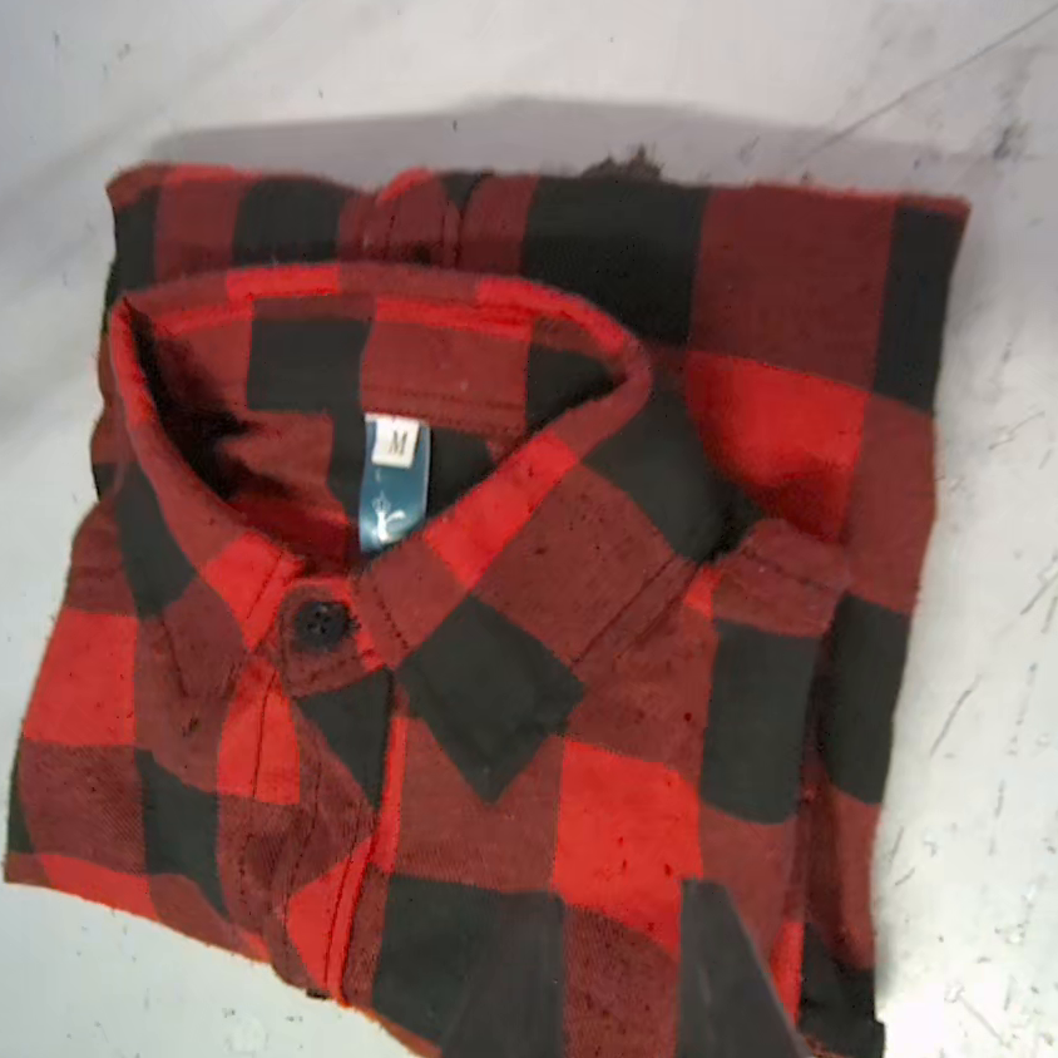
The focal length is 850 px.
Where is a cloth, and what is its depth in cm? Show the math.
Position in the image: (577, 698)
Opposite edges: (434, 1042), (520, 176)
Apparent size = sqrt((520 - 434)**2 + (1042 - 176)**2) = 870 px
Real size ~ 19.2 cm
Distance = focal length * real size / apparent size = 850 * 19.2 / 870 = 18.8 cm
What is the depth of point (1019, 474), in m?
0.191
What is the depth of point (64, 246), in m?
0.303
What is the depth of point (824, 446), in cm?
18.0
